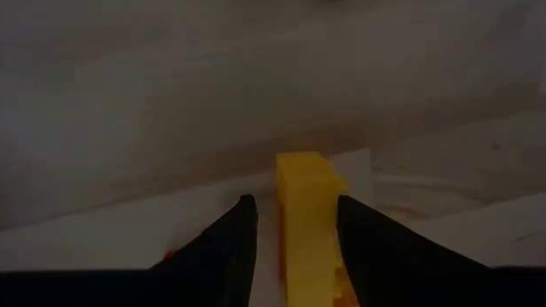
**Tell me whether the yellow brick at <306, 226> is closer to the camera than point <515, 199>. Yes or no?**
Yes

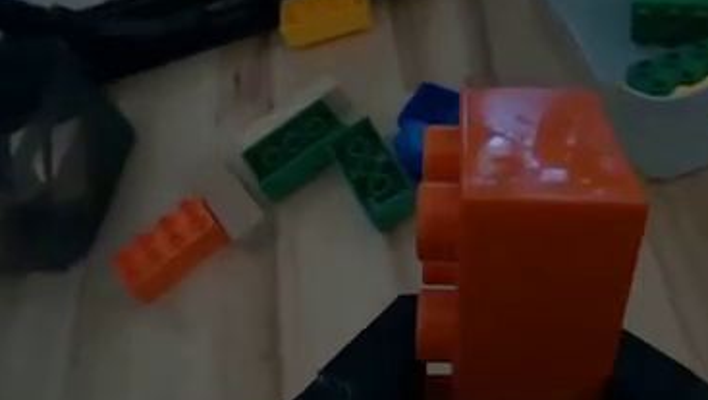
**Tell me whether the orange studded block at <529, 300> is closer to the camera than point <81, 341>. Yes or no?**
Yes

